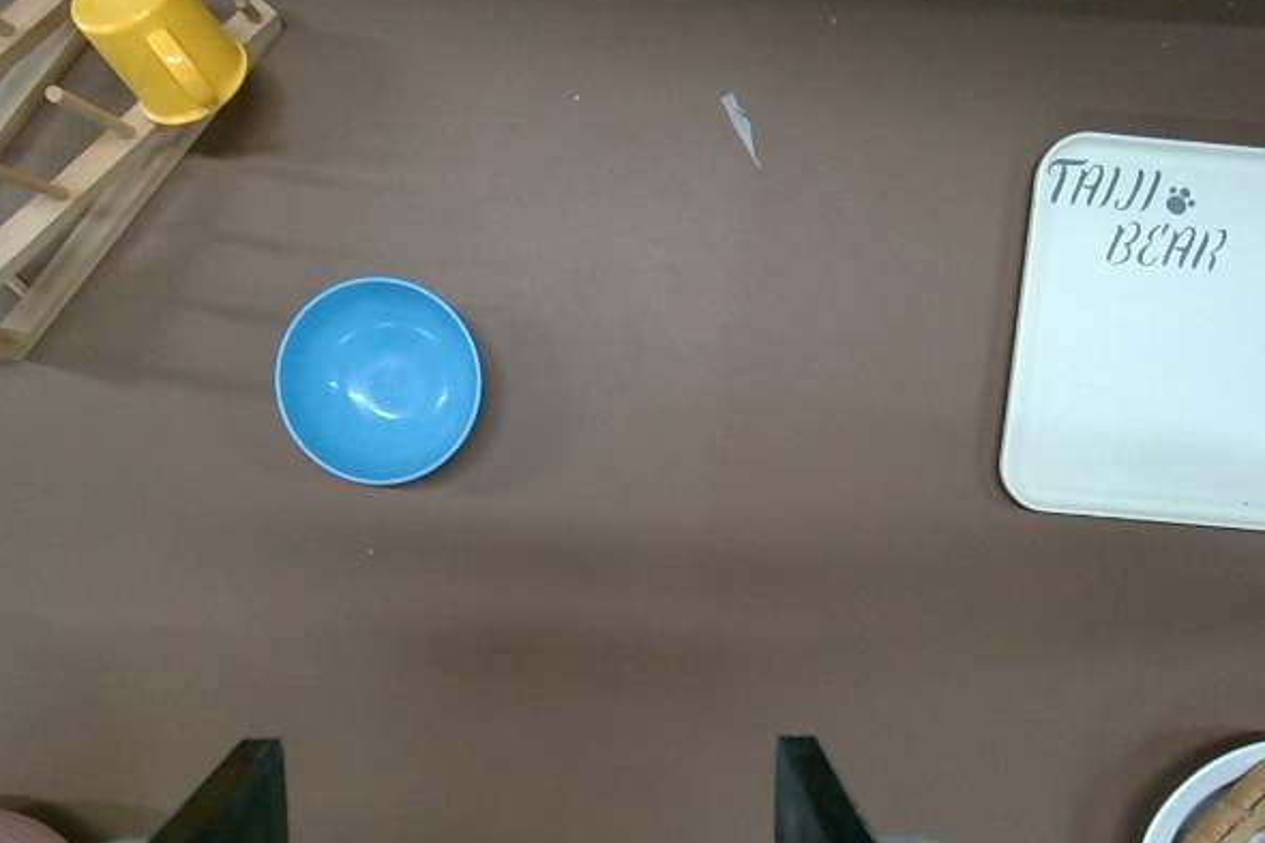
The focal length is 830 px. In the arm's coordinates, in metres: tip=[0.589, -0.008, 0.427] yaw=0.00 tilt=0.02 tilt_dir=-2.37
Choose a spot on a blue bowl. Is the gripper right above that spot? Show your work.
Blue bowl: at (376, 372)
Going straight down, the gripper lands at: (582, 465)
Gap right in the picture ≈ -0.140 m
Gap up in the picture ≈ 0.069 m
Picture right, in the arm's axes = (cos(yaw), sin(yaw)) = (cos(0.00), sin(0.00)) = (1.000, 0.000)
Picture up, in the arm's axes = (-sin(yaw), cos(yaw)) = (0.000, 1.000)
Move = gap right · picture right + gap up · picture up = -0.140 · (1.000, 0.000) + 0.069 · (0.000, 1.000) = (-0.140, 0.069) m
Goal = tip + move = (0.589, -0.008) + (-0.140, 0.069) = (0.449, 0.061) m
Length of the move = √((-0.140)² + 0.069²) = 0.156 m
Lined up (within 0.02 m)? 0.156 ≥ 0.02, so no
